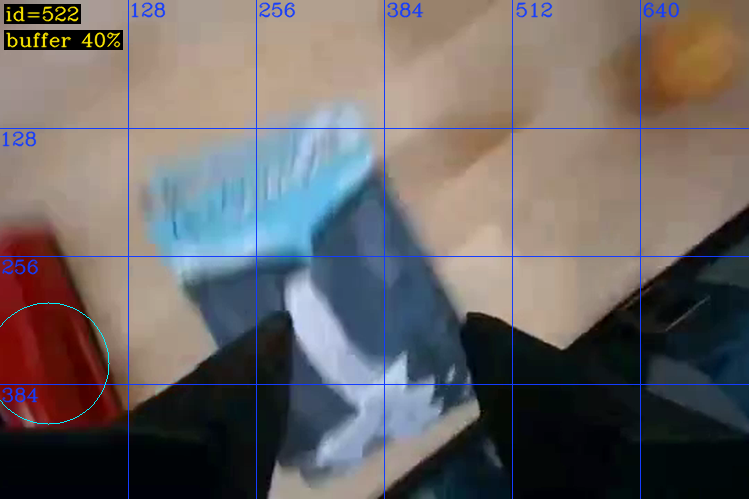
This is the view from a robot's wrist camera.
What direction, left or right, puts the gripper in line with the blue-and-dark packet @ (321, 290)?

left

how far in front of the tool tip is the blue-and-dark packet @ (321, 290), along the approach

190 mm

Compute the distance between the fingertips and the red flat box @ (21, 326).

253 mm

